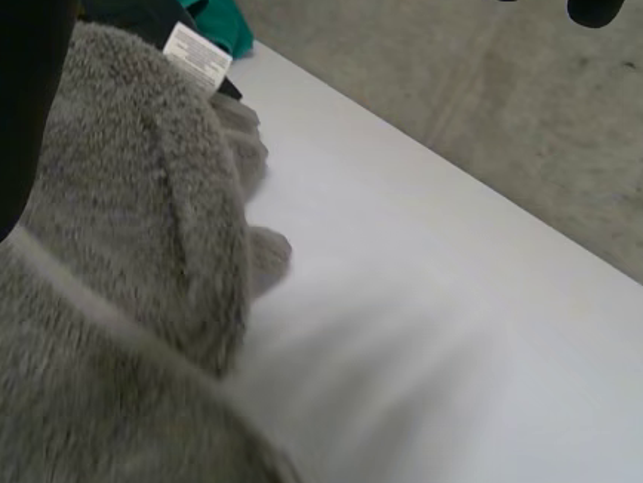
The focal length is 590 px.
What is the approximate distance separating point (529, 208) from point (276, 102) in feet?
0.937

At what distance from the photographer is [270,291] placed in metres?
0.397

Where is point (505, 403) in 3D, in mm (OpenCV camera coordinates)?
(117, 102, 377)

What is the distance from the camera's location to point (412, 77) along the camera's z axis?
0.641 m

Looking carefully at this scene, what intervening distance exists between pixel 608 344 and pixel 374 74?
38.1 cm

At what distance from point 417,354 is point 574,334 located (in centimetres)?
14.7

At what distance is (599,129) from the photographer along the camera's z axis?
54.5cm

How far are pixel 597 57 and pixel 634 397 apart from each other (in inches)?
12.02

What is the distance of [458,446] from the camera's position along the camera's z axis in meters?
0.344

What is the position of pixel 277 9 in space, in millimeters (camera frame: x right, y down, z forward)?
(-56, -295, 723)

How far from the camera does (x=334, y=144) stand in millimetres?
580

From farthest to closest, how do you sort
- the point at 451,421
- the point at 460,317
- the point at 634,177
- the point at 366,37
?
1. the point at 366,37
2. the point at 634,177
3. the point at 460,317
4. the point at 451,421

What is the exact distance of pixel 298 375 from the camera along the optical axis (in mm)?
352

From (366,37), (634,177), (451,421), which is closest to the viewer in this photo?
(451,421)

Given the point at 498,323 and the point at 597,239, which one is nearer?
the point at 498,323

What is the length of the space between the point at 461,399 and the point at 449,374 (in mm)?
19

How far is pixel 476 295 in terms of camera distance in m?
0.457

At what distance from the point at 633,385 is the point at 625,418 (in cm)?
3.9

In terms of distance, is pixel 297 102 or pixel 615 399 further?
pixel 297 102

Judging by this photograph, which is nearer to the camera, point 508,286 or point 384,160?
point 508,286

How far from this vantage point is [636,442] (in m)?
0.386

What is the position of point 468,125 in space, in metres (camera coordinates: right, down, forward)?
(0.158, -0.125, 0.618)

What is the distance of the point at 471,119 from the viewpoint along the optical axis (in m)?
0.614
